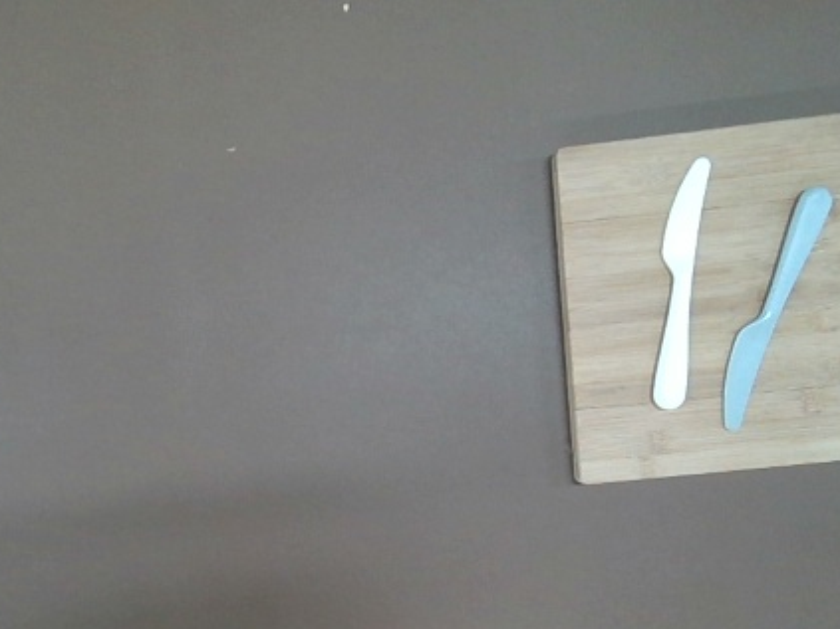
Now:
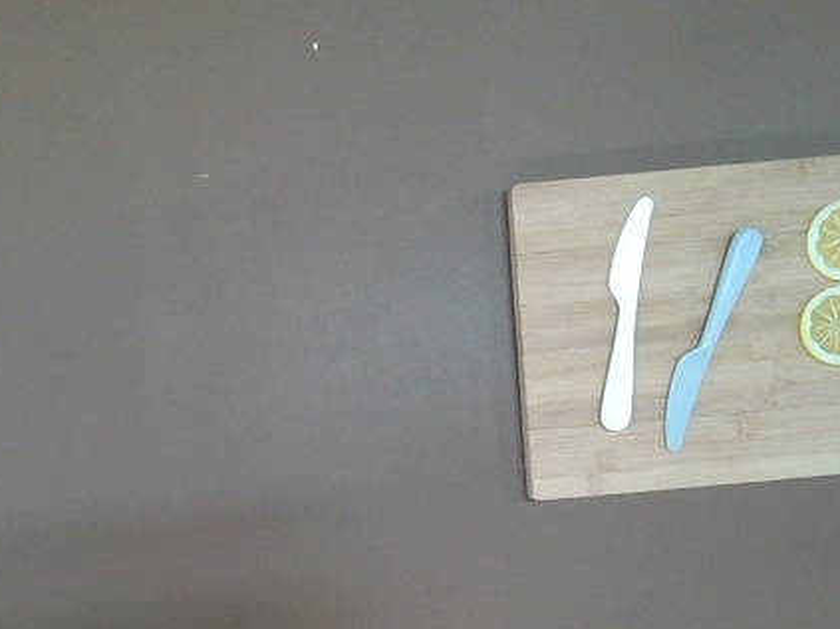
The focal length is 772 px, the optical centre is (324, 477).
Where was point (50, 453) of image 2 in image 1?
[79, 440]
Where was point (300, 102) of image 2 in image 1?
[331, 67]
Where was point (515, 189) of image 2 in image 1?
[560, 153]
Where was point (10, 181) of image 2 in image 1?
[34, 161]
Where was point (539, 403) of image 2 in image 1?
[586, 381]
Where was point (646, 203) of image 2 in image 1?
[703, 164]
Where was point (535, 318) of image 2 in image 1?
[582, 291]
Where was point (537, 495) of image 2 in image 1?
[584, 478]
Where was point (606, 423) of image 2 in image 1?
[659, 402]
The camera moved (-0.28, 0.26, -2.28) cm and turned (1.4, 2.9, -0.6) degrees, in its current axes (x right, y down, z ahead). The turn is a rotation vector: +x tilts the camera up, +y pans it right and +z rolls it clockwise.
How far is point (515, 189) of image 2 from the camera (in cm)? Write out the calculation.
Match in image 1: (560, 153)
Lens distortion: small
With the camera's turn undone = (560, 153) rotated by (-1.4, -2.9, 0.6) degrees = (519, 182)
Disparity in y = 182 - 189 = -7 px, too small to triangulate
Depth by eye ≈ 57.3 cm
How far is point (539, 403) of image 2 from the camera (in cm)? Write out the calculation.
Match in image 1: (586, 381)
Lens distortion: small
With the camera's turn undone = (586, 381) rotated by (-1.4, -2.9, 0.6) degrees = (543, 404)
Disparity in x = 543 - 539 = 4 px, too small to triangulate
Depth by eye ≈ 59.0 cm
